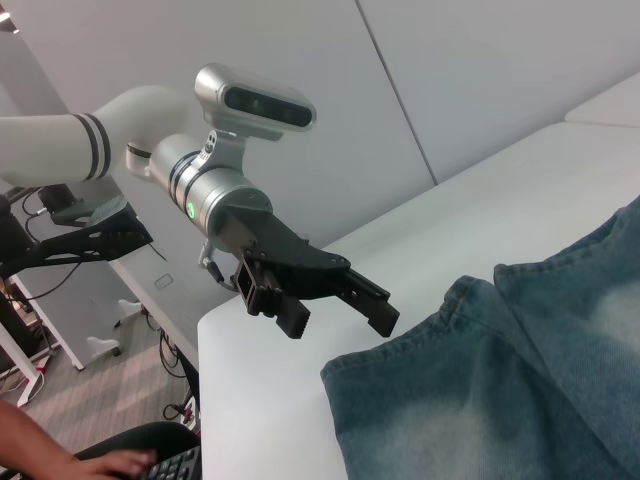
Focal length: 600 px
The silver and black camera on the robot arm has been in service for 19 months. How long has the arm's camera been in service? It has been in service for 19 months.
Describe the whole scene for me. A robot arm with a camera on its wrist and a black two-finger gripper comes in from the left over a white tabletop with blue denim on it. Behind the table is a plain light panel. At the lower left, someone's hand is on a keyboard, with cables and a grey floor beyond.
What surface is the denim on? It's lying on a white tabletop.
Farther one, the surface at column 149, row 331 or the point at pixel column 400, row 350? The surface at column 149, row 331.
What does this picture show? A white and silver robot arm with a black gripper and a mounted camera reaches over a white table next to a piece of blue denim.
